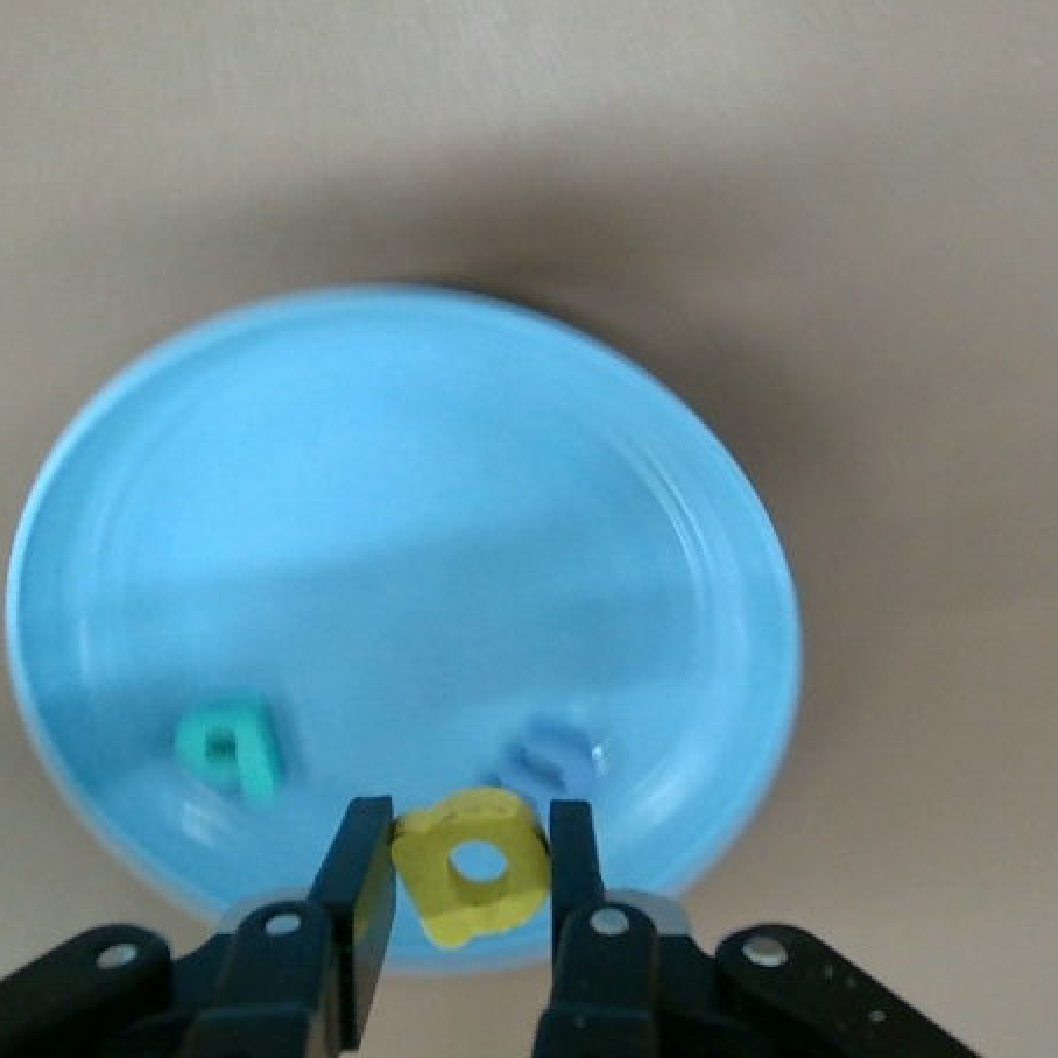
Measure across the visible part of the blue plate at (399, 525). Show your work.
True size ≈ 18.7 cm
Edges: (6, 622), (788, 573)
Size in pixels = sqrt((788 - 6)^2 + (622 - 573)^2) = 784 px
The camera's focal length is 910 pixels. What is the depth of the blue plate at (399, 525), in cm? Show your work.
Depth = focal length * true size / size in pixels = 910 * 18.7 / 784 = 21.7 cm
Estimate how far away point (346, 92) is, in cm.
19.2
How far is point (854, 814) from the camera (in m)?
0.269
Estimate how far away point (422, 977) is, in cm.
29.6
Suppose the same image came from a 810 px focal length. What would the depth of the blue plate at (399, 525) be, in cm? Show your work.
Depth = focal length * true size / size in pixels = 810 * 18.7 / 784 = 19.3 cm
